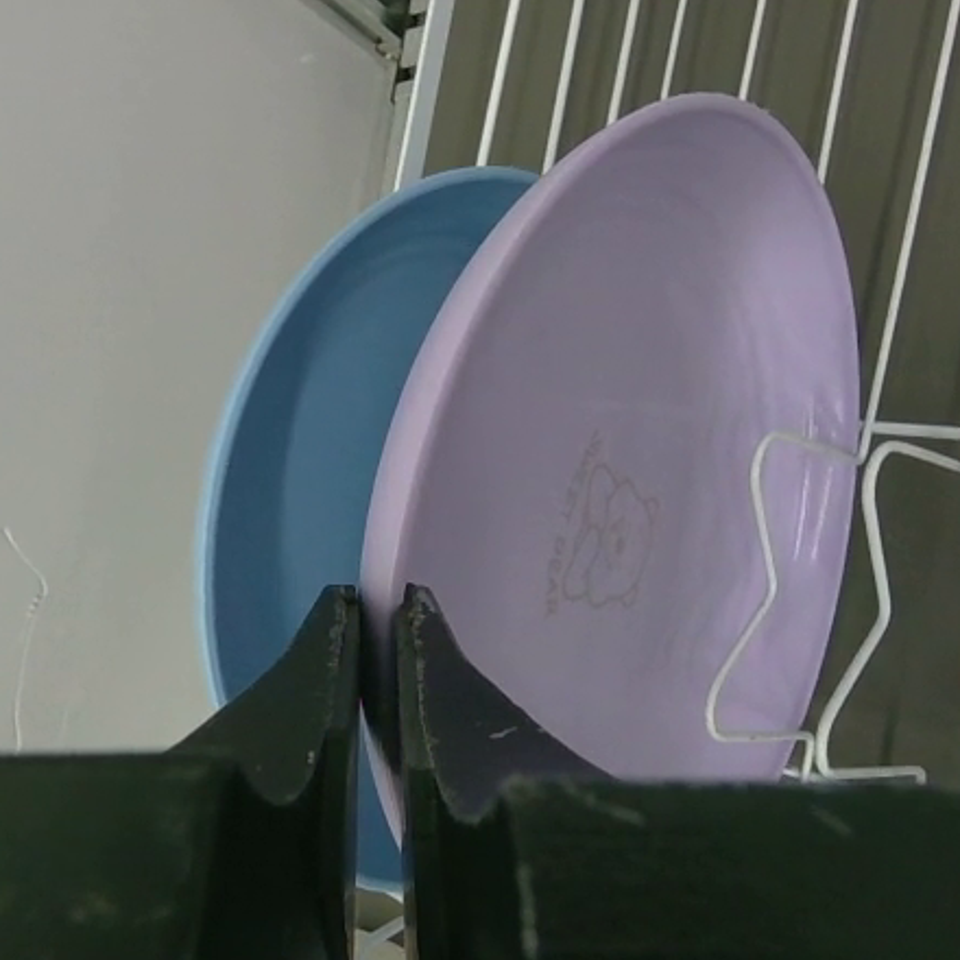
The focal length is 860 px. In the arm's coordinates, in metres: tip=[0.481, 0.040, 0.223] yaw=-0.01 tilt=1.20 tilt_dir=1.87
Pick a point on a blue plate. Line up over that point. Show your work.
Blue plate: pixel (324, 444)
Going straight down, the gripper lands at: (727, 649)
Error right in the picture ~ -0.038 m
Error up in the picture ~ 0.044 m
Picture right, in the arm's axes = (cos(yaw), sin(yaw)) = (cos(-0.01), sin(-0.01)) = (1.000, -0.010)
Picture up, in the arm's axes = (-sin(yaw), cos(yaw)) = (0.010, 1.000)
Move = error right * picture right + error up * picture up = -0.038 * (1.000, -0.010) + 0.044 * (0.010, 1.000) = (-0.038, 0.044) m
Goal = tip + move = (0.481, 0.040) + (-0.038, 0.044) = (0.443, 0.084) m
Length of the move = sqrt((-0.038)**2 + 0.044**2) = 0.058 m
Lined up before moving (within 0.02 m)? 0.058 >= 0.02, so no
